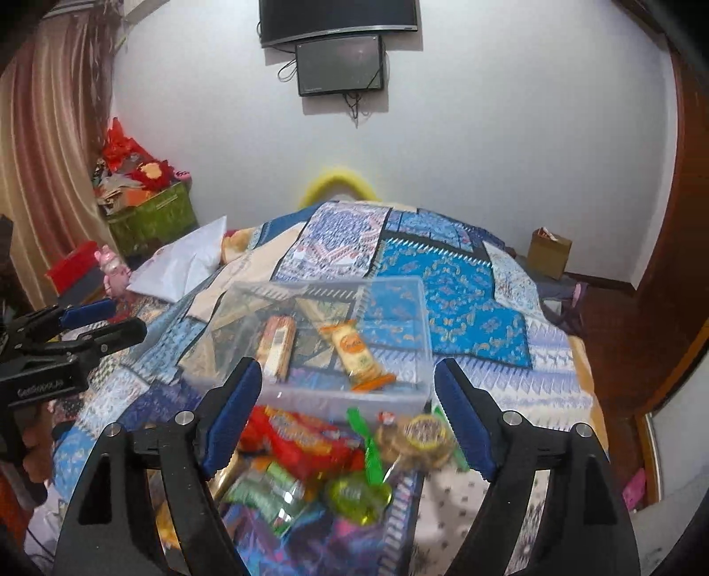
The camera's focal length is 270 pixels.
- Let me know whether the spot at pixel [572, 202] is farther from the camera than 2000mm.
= no
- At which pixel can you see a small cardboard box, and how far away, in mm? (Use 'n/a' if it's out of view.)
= [550, 257], 987mm
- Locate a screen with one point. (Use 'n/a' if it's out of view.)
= [341, 62]
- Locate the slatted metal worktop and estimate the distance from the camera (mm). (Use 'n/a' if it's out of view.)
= n/a
